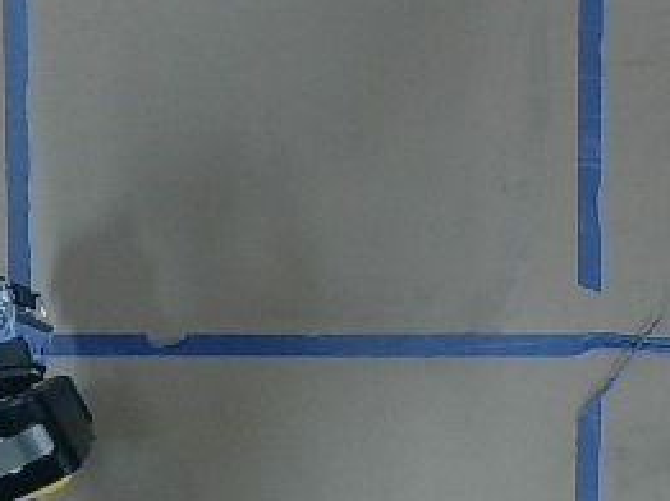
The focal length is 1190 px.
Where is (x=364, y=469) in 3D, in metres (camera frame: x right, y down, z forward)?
(0.013, 0.094, 0.508)

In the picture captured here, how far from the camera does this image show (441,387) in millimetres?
503

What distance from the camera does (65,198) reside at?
1.713ft

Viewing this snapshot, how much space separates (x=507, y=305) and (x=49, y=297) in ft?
0.641

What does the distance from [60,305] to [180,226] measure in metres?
0.062

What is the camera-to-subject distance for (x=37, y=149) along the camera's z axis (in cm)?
52.3

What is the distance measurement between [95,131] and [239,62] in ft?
0.222

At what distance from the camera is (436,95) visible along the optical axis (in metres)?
0.501

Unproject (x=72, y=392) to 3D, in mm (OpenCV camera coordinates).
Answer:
(-97, 53, 453)

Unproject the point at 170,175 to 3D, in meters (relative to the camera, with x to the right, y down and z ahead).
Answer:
(-0.069, -0.032, 0.516)

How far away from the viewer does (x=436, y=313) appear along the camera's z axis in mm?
503

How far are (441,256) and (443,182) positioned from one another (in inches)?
1.23

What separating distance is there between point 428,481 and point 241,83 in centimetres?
18.7

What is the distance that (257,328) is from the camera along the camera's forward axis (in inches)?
20.20

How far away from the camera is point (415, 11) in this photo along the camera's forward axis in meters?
0.501

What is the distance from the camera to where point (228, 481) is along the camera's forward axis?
0.516 m

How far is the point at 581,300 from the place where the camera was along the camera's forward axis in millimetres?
495

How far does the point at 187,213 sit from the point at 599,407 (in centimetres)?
19.4
